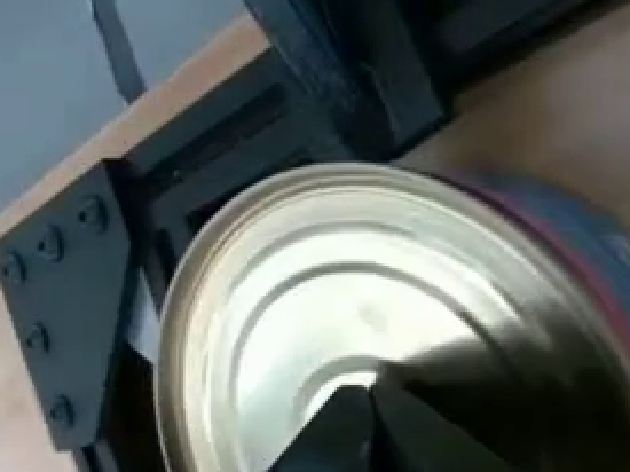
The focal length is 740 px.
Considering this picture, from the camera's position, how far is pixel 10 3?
61.96 inches

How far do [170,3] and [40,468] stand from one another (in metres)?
1.171

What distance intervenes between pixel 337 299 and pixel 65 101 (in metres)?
1.495

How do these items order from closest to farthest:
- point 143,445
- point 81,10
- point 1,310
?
1. point 143,445
2. point 1,310
3. point 81,10

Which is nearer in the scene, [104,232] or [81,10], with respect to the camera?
[104,232]

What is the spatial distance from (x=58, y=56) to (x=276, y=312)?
1.510m

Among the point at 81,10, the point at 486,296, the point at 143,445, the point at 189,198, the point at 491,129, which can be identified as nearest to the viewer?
the point at 486,296

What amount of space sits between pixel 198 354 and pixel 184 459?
0.067 ft

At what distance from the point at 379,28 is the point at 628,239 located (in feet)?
0.165

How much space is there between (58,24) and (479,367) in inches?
60.62

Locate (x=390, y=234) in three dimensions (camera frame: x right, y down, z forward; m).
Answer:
(0.011, 0.000, 0.109)

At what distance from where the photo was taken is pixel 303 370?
0.118m

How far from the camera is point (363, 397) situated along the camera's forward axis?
99 mm

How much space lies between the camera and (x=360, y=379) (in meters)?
0.112

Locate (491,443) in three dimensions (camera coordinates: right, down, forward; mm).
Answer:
(25, 29, 103)

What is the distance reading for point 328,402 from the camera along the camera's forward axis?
96 mm

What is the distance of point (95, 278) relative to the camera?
0.179 meters

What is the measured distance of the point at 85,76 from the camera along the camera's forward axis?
1.448 meters

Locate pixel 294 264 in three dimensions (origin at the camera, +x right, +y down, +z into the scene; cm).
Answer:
(-0.3, 0.5, 11.8)

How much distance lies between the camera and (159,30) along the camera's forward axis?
1.319 meters

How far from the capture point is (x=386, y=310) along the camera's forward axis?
0.360 ft

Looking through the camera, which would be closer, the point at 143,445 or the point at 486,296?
the point at 486,296

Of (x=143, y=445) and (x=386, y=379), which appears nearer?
(x=386, y=379)
